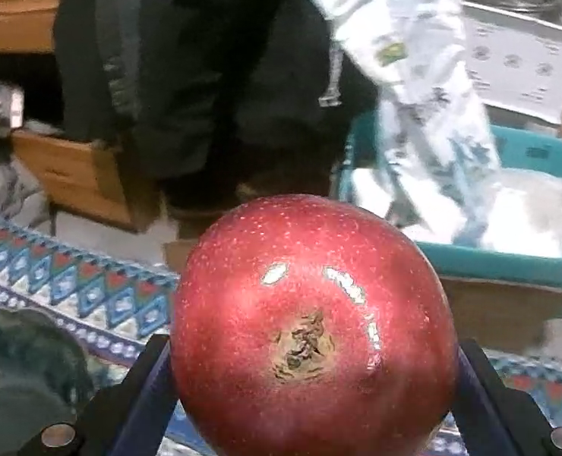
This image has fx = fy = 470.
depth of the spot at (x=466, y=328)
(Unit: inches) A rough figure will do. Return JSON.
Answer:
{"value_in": 23}
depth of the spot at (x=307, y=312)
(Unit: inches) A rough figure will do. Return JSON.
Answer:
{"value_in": 3}
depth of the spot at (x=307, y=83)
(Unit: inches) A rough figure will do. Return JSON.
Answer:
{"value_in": 24}
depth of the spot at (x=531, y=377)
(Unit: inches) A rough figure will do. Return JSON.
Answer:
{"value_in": 14}
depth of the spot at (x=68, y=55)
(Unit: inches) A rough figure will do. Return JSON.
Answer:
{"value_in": 25}
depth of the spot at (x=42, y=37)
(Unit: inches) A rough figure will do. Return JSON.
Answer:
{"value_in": 29}
